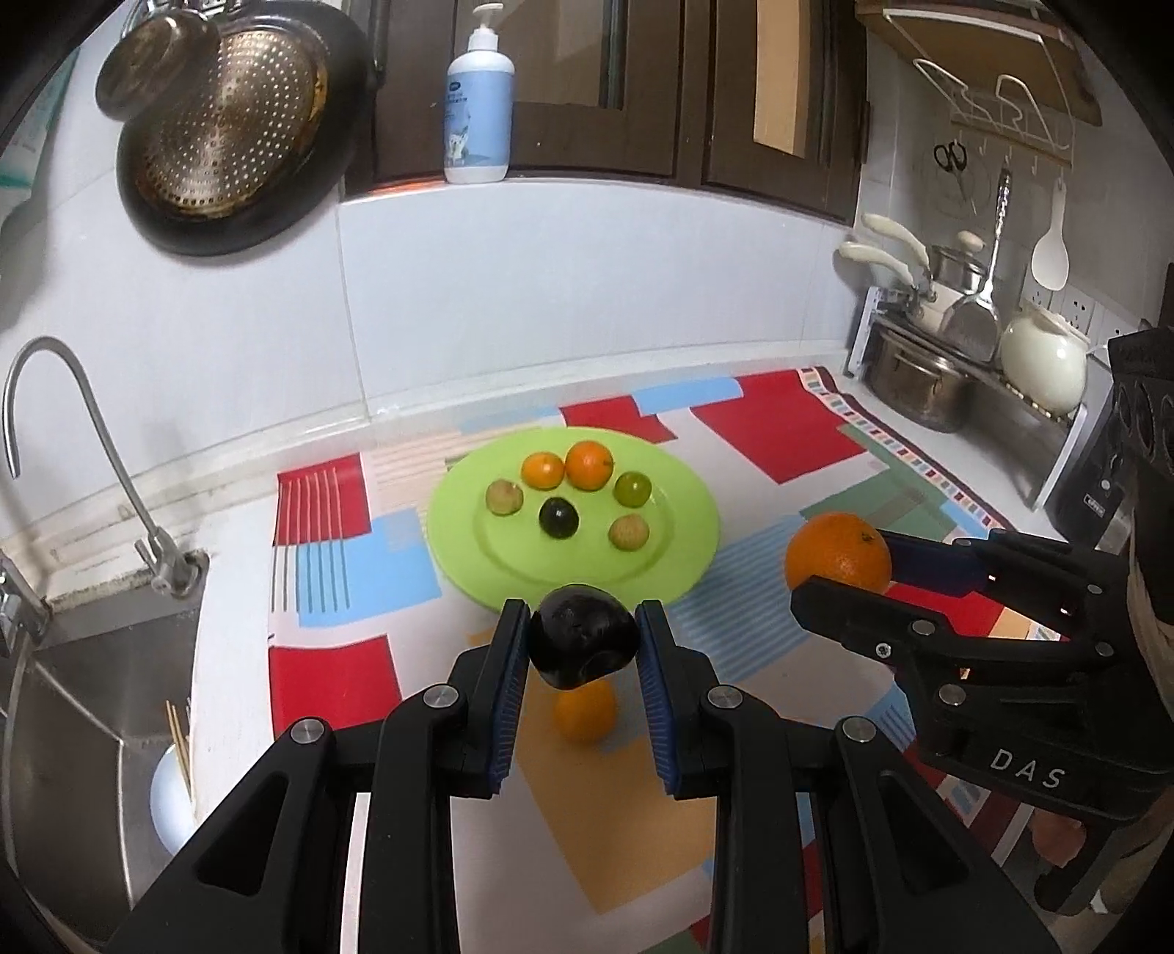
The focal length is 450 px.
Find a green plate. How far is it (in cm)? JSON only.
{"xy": [499, 558], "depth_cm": 30.8}
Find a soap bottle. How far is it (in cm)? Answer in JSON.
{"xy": [467, 140], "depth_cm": 28.0}
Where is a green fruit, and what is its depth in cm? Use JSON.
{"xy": [633, 488], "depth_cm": 34.6}
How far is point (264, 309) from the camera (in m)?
0.28
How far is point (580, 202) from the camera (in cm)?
34.9
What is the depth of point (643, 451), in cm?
39.6
